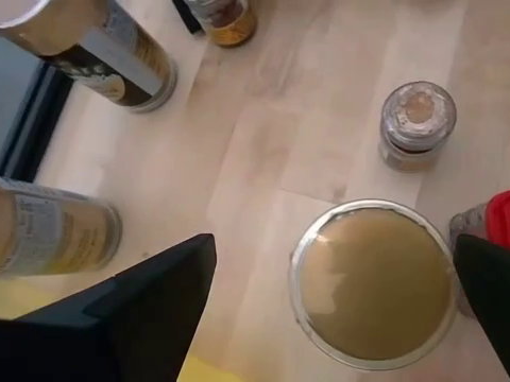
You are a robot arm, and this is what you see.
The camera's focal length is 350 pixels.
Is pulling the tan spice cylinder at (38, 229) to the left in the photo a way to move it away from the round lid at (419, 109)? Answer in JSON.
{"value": "yes"}
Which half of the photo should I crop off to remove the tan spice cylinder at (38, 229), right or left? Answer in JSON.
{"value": "left"}
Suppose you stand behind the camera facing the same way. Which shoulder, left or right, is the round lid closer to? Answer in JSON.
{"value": "right"}
